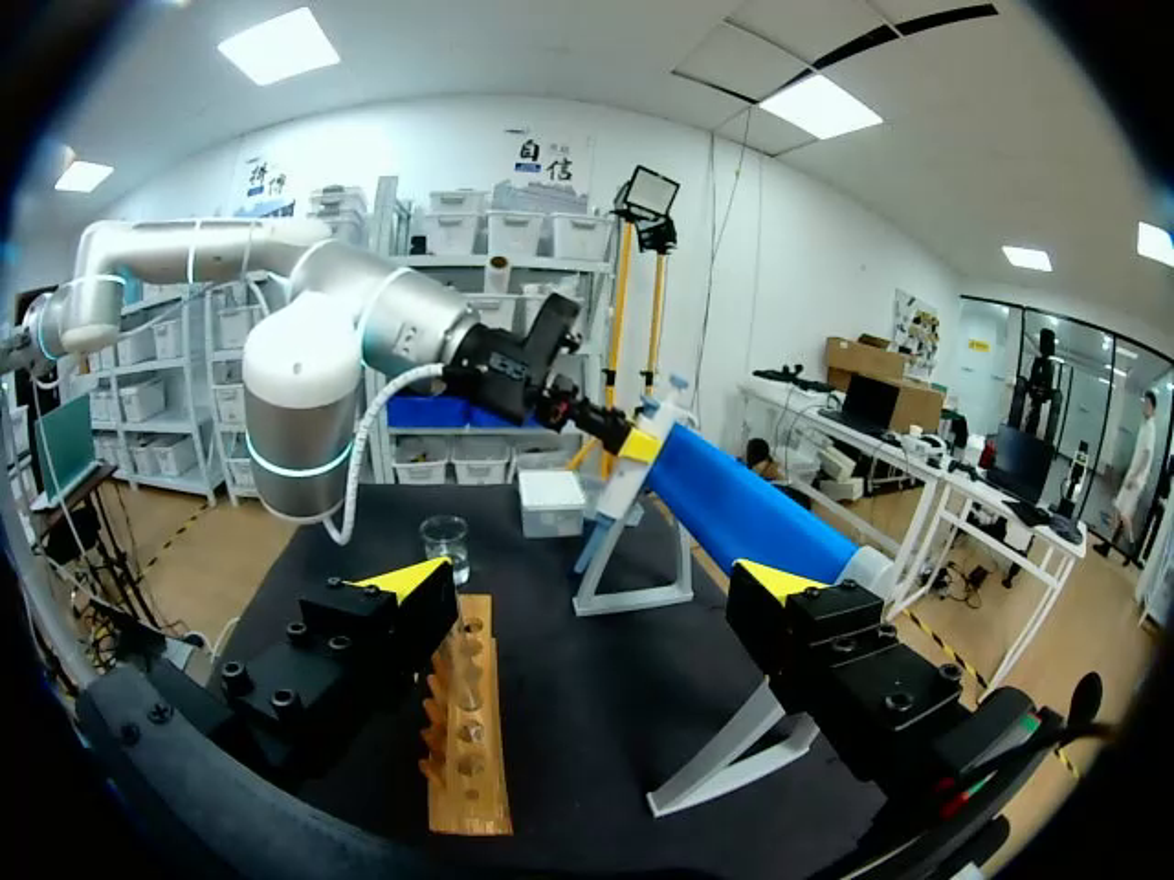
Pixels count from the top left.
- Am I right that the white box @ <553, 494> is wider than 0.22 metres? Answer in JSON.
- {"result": false}
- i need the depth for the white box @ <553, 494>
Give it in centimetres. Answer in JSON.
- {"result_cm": 64.9}
